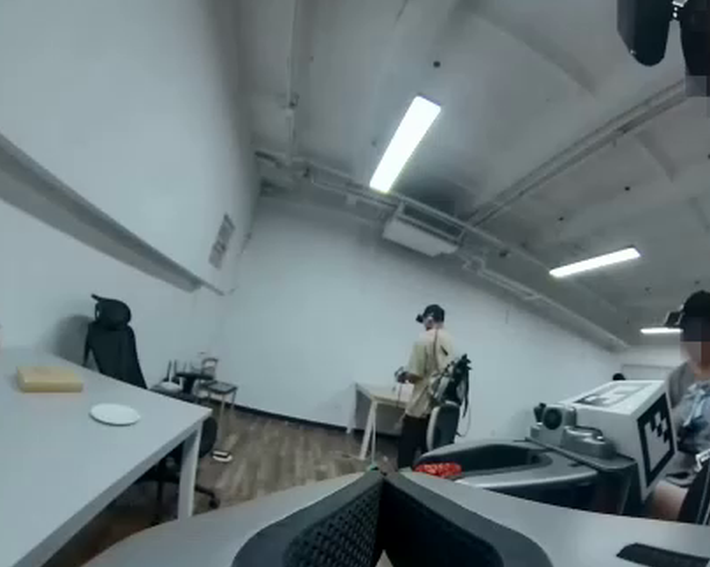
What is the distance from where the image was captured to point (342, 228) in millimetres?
3846

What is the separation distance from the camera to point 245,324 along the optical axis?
10.972 ft

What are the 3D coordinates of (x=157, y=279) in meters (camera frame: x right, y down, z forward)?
(-1.612, -0.101, 1.974)

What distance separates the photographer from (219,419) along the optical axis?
8.271ft

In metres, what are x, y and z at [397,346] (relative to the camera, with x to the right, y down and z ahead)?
(0.600, 0.879, 3.670)

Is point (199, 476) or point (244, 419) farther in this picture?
point (244, 419)

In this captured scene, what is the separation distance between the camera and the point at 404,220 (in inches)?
130.83

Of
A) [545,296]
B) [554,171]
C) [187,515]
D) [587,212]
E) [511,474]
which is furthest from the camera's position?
[545,296]

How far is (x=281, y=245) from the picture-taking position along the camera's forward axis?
3.632 metres

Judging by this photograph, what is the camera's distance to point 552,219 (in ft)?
10.278

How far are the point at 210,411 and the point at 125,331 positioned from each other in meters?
0.937

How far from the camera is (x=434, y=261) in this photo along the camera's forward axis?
13.227 feet

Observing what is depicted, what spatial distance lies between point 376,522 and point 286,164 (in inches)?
137.09

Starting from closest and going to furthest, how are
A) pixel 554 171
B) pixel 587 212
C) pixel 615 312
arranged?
1. pixel 554 171
2. pixel 587 212
3. pixel 615 312

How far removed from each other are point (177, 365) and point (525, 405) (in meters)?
5.353

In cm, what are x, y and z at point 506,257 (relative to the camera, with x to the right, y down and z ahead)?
(240.2, -48.9, 396.7)

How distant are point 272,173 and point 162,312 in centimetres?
211.8

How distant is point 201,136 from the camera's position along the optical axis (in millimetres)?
1826

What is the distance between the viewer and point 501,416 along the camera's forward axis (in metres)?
3.760

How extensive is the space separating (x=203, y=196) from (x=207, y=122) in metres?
0.603

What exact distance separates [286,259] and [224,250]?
0.862m

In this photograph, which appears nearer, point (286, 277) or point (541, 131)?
point (541, 131)

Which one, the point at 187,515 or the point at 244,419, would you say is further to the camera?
the point at 244,419
